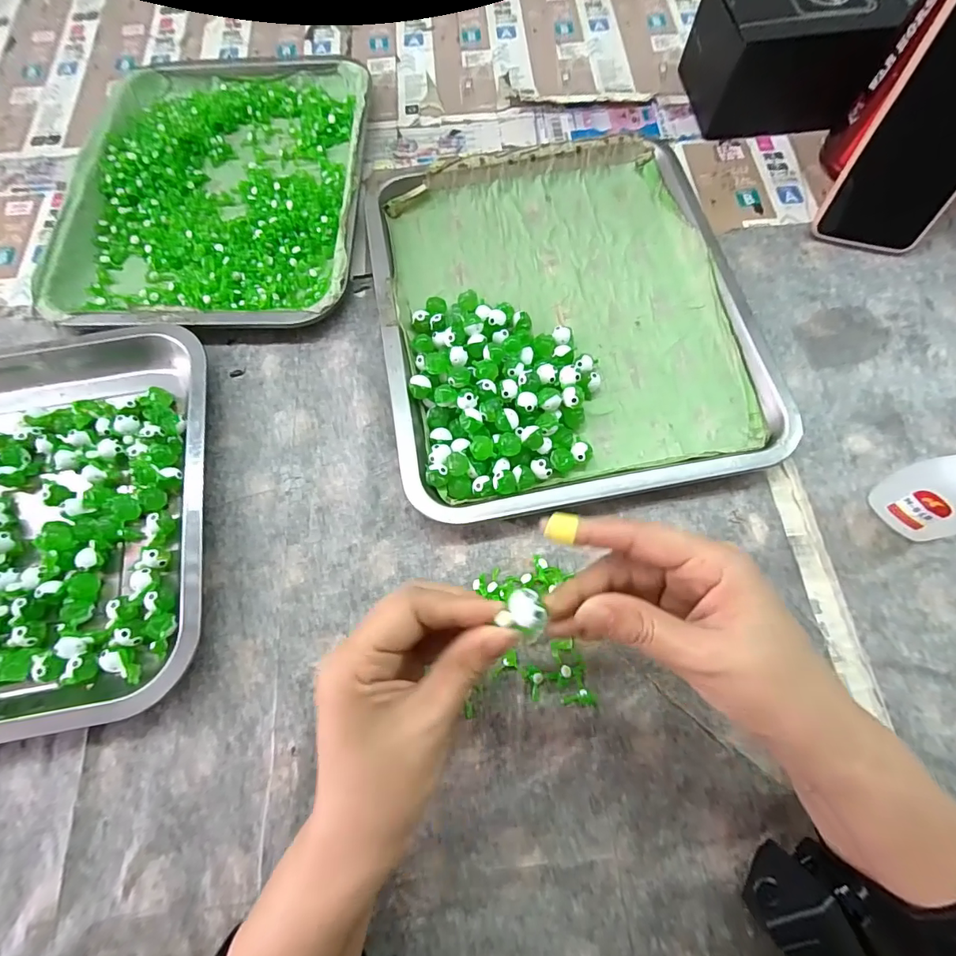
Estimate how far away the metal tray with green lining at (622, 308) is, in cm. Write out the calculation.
Edge pixels: (402, 489), (802, 417)
Physical size ≈ 30.3 cm
Size in the image = √((802 - 402)² + (489 - 417)²) = 406 px
Focal length ≈ 460 px
Distance = focal length · physical size / size in the image = 460 · 30.3 / 406 = 34.3 cm
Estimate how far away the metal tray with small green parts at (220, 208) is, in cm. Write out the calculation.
Edge pixels: (65, 195), (359, 195)
Physical size ≈ 25.4 cm
Size in the image = 359 - 65 = 294 px
Distance = focal length · physical size / size in the image = 460 · 25.4 / 294 = 39.7 cm
